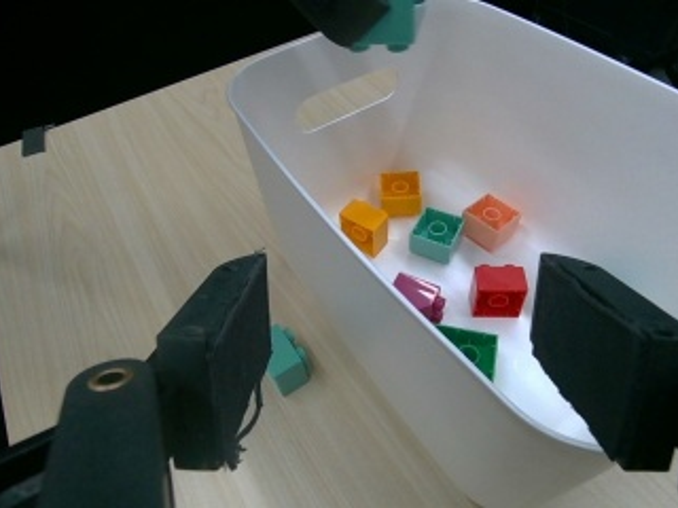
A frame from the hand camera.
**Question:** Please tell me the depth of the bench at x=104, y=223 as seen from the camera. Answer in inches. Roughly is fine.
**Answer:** Somewhere near 16 in.

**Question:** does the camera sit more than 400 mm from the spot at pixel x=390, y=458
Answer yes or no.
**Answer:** No.

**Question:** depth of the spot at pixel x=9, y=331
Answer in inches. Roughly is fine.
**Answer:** Somewhere near 13 in.

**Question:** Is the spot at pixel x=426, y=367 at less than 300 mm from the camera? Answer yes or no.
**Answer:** Yes.

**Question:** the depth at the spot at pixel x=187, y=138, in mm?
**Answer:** That's 470 mm.

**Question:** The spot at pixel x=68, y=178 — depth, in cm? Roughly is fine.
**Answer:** Roughly 44 cm.

